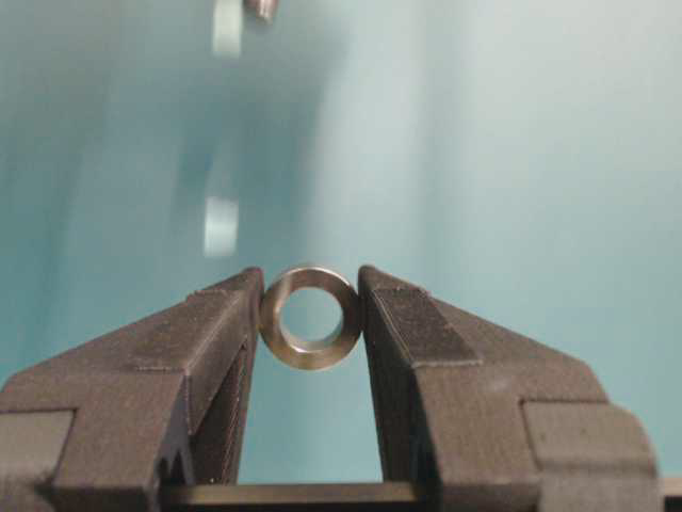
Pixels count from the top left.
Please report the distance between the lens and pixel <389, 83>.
30.4 centimeters
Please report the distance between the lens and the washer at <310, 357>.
15.9 centimeters
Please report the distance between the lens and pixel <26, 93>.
27.6 centimeters
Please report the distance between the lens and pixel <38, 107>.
27.4 centimeters
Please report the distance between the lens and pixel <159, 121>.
27.9 centimeters
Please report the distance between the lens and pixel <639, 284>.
28.1 centimeters
